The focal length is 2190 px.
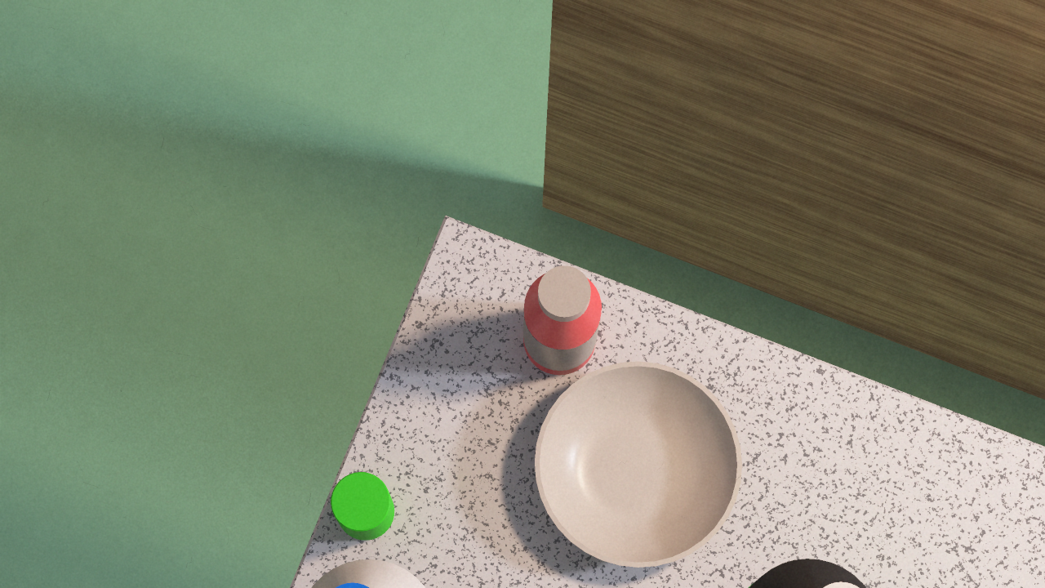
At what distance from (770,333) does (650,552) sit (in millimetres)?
848

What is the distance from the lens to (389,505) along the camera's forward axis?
1.30m

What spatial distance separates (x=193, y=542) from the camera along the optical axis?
210.2 cm

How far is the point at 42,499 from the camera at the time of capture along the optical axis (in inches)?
83.09

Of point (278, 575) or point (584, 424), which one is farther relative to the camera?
point (278, 575)

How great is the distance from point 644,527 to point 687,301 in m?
0.83

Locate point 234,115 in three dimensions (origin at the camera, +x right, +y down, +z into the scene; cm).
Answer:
(-28.9, -17.9, 219.7)

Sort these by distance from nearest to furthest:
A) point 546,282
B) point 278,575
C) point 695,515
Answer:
point 546,282 < point 695,515 < point 278,575

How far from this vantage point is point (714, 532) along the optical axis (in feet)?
4.33

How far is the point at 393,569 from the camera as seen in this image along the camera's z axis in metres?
1.15

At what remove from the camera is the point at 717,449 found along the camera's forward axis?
1344 millimetres

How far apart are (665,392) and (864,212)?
1.651 ft

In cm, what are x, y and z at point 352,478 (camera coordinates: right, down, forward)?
(-10.2, 11.0, 130.5)

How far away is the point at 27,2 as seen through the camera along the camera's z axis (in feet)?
7.29

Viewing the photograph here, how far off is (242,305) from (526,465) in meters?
0.85

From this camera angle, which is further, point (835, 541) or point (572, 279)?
point (835, 541)

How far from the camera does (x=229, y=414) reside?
83.84 inches

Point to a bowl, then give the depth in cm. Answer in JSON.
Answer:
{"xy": [638, 464], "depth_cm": 135.4}
